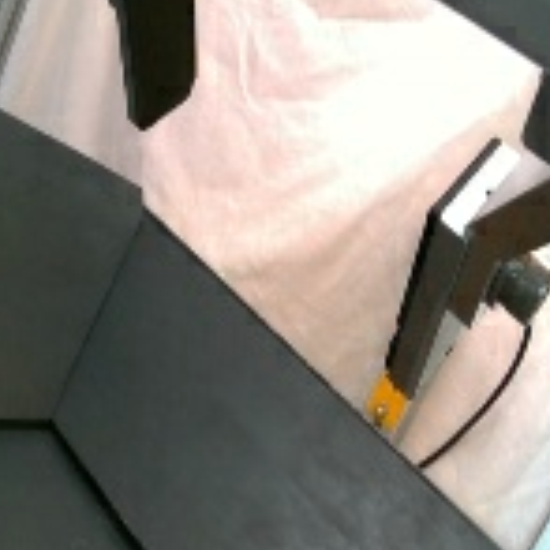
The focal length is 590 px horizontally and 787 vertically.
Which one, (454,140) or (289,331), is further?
(289,331)

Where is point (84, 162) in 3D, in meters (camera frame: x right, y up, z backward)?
(-0.193, 0.085, -0.588)

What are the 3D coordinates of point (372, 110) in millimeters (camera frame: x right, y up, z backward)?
(106, 134, -662)

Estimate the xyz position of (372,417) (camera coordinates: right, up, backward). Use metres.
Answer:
(0.094, -0.105, -0.574)

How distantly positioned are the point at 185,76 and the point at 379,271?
18.86 inches

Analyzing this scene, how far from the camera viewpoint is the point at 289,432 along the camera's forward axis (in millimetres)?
509

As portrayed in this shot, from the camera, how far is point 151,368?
0.538m

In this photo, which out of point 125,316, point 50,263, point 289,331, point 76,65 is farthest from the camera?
point 76,65

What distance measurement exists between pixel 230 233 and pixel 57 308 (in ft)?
0.756

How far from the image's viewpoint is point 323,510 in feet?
1.541

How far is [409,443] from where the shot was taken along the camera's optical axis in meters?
0.597

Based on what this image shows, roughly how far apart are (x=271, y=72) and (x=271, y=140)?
7.1 centimetres

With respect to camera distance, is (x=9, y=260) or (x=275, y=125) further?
(x=275, y=125)

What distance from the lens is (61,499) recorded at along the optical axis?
1.454 ft

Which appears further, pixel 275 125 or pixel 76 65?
pixel 76 65

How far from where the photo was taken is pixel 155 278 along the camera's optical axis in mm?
600

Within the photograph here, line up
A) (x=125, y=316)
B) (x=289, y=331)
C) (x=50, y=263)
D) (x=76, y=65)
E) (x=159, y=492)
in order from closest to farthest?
(x=159, y=492) < (x=50, y=263) < (x=125, y=316) < (x=289, y=331) < (x=76, y=65)

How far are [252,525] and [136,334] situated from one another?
18.7 cm

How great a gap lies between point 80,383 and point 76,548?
0.141 meters

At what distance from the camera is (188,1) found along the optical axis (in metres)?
0.146

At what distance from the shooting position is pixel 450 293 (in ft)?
0.380

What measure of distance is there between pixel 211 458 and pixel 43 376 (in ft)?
0.521

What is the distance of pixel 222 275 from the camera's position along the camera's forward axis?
0.677m
